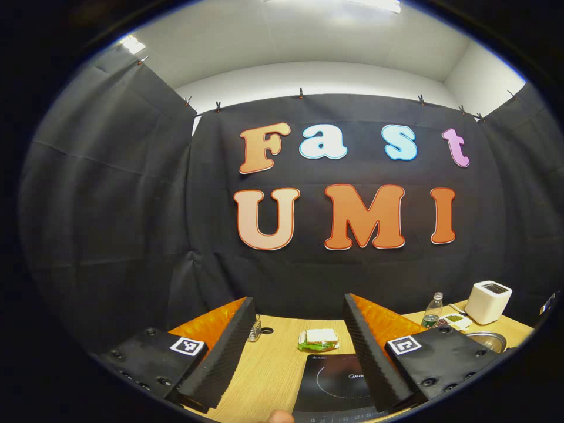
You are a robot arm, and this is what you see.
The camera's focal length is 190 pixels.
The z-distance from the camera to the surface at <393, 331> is 6.9 centimeters.
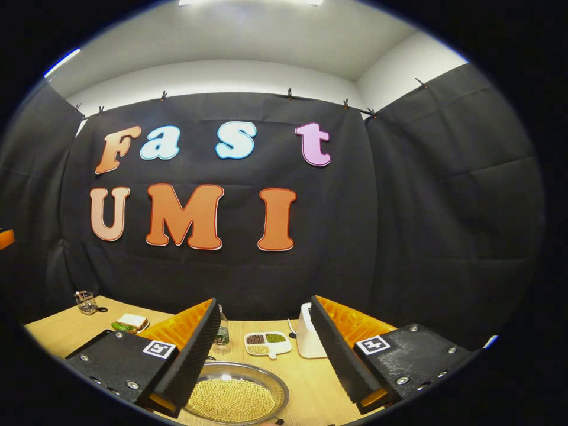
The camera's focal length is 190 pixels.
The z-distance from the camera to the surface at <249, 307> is 74.3 centimeters.
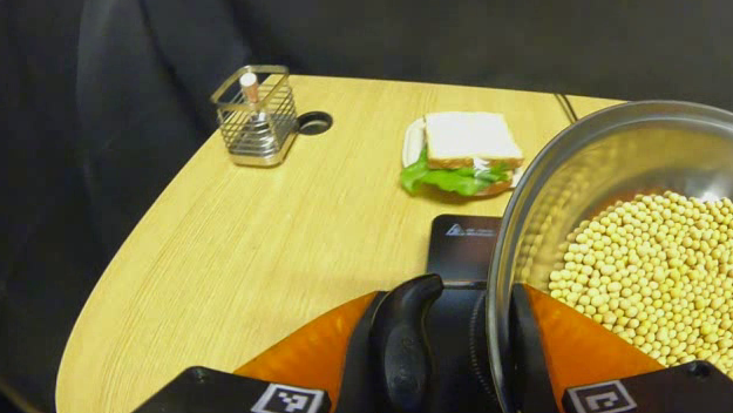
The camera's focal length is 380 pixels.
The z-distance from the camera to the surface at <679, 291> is 14.6 centimeters.
